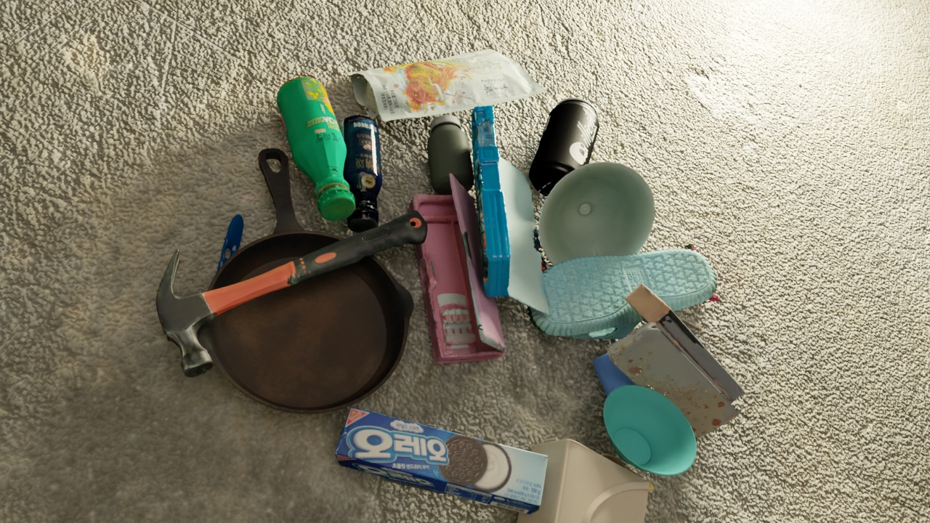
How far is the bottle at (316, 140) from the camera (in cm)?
84.4
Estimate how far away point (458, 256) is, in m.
0.800
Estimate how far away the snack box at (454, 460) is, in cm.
73.1
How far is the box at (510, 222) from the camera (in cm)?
87.4
